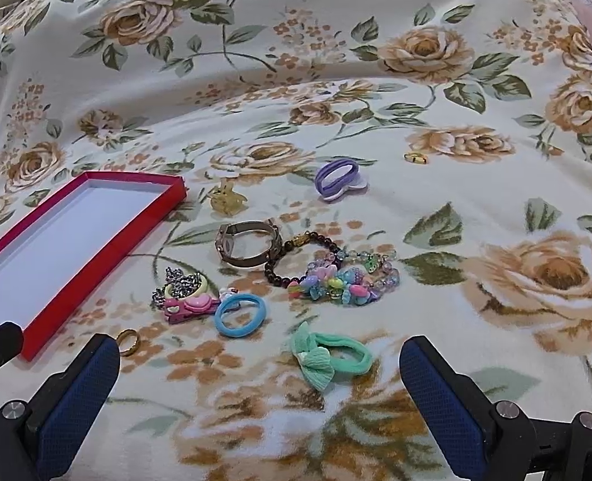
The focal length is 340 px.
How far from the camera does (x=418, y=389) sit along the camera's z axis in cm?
10.0

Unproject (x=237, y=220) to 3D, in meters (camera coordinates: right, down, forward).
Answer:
(-0.060, -0.020, 0.352)

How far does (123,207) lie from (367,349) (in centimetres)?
37.0

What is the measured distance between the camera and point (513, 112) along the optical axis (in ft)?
1.563

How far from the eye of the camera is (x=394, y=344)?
20.1 cm

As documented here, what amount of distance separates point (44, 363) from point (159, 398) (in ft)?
0.445

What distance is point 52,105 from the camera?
56.6 cm

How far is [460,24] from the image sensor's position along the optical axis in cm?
51.5

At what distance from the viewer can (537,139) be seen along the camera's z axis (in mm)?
418

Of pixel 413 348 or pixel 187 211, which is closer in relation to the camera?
pixel 413 348

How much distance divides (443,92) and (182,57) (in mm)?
498

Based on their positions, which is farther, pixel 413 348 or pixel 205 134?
pixel 205 134

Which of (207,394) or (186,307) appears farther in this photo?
(186,307)

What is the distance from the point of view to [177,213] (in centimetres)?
38.9

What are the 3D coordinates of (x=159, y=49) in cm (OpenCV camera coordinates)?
(-26.1, -38.2, 56.7)

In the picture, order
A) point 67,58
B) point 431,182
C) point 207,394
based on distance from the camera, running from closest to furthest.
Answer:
point 207,394 < point 431,182 < point 67,58

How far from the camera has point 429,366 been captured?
95mm

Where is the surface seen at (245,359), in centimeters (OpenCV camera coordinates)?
(-3.1, 7.6, 20.9)

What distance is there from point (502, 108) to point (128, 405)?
0.653 m

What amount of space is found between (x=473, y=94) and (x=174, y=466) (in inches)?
26.02

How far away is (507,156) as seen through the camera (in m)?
0.374

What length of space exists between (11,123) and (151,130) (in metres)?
0.389

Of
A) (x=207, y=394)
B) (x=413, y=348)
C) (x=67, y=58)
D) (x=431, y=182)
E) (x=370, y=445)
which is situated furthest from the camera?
(x=67, y=58)
